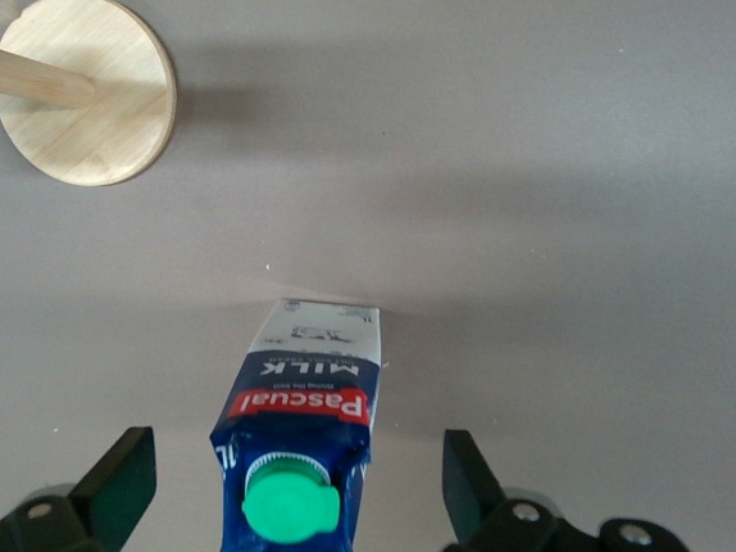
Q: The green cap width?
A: 3.5 cm
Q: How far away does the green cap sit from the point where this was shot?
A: 18.2 cm
